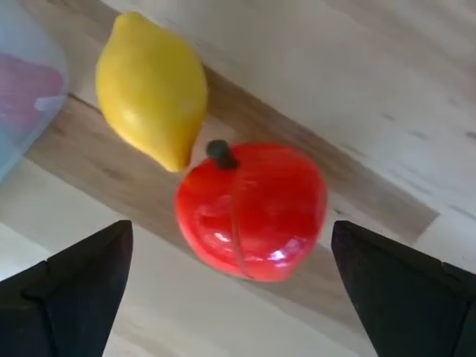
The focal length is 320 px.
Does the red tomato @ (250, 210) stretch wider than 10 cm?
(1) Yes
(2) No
(2)
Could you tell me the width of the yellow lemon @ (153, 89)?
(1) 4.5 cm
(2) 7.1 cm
(1)
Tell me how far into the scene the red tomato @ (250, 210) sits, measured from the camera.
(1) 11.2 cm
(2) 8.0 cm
(1)
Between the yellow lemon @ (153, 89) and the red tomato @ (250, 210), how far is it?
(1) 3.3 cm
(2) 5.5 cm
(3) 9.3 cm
(2)
